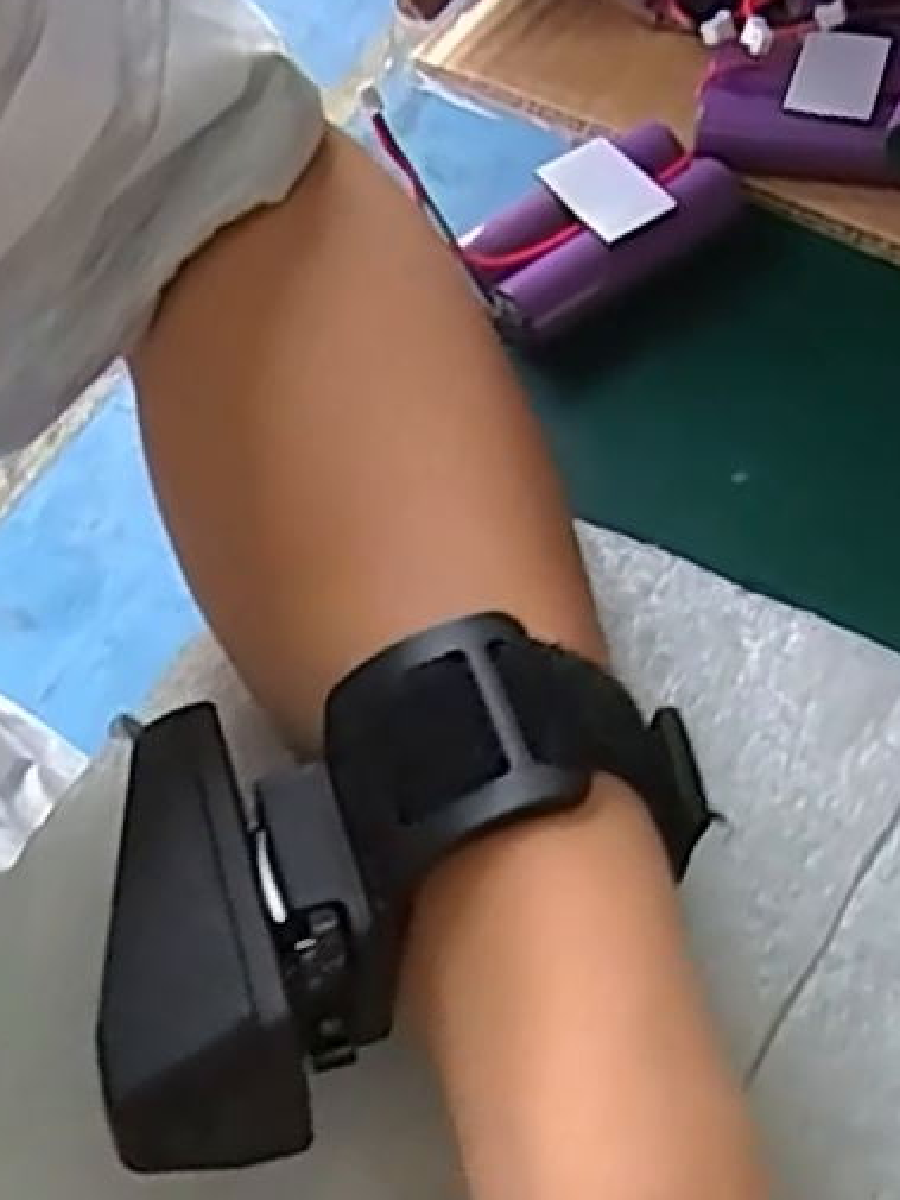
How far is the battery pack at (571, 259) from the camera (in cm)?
33.8
